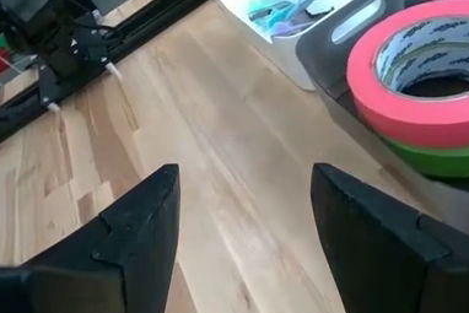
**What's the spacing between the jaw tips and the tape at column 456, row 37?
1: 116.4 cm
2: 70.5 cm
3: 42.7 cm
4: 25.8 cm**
4

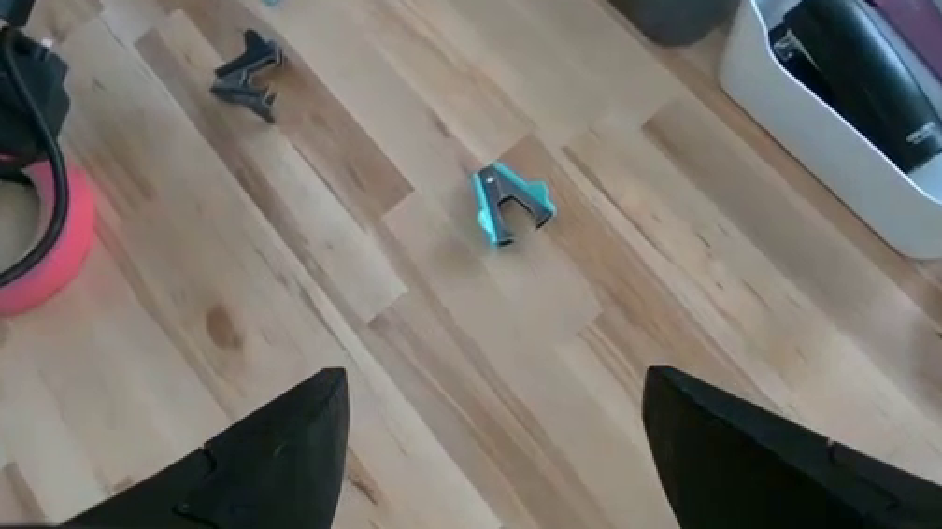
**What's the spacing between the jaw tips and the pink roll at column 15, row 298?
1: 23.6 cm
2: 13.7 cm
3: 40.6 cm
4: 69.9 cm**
3

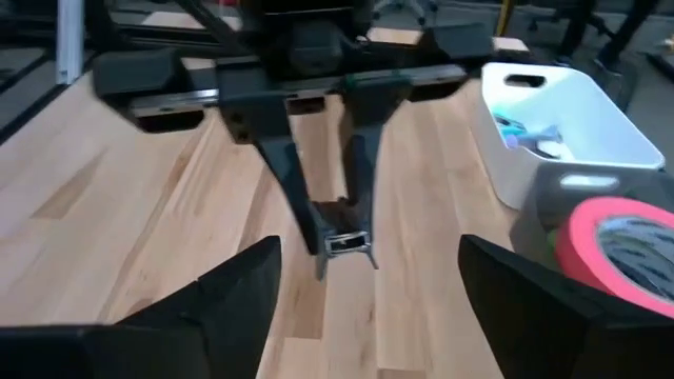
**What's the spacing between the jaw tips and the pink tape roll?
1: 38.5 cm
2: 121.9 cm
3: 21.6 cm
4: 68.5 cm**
3

